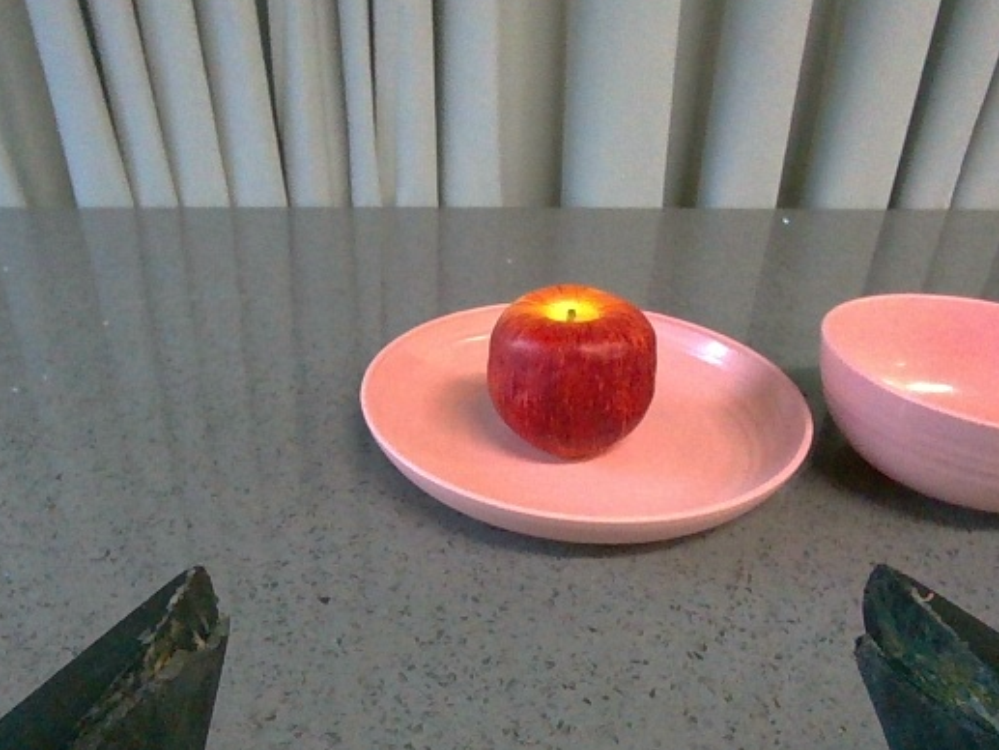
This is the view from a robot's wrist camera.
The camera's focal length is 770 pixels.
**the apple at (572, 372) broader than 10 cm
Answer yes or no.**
No

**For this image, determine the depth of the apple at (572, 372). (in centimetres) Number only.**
29.8

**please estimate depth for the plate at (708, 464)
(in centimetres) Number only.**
33.1

